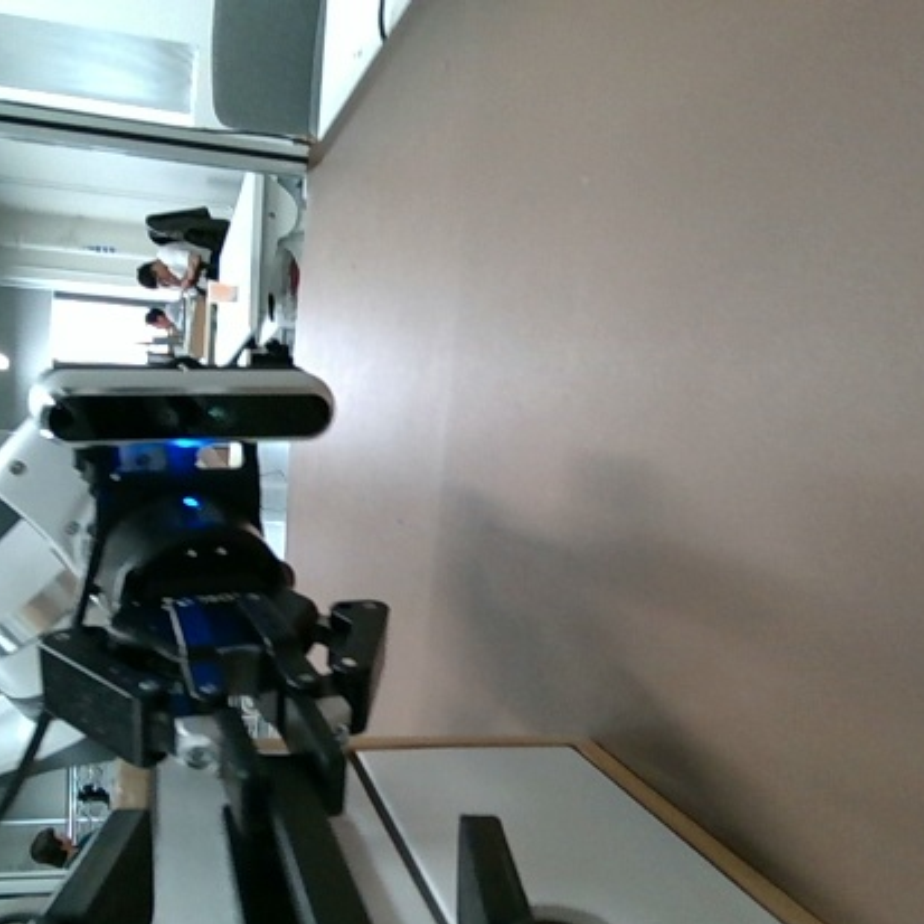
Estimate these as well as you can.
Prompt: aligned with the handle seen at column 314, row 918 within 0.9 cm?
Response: No

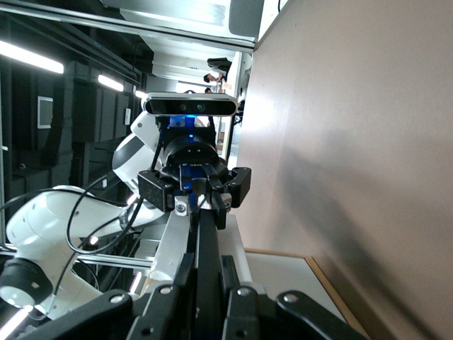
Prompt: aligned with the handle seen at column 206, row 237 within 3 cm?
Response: Yes

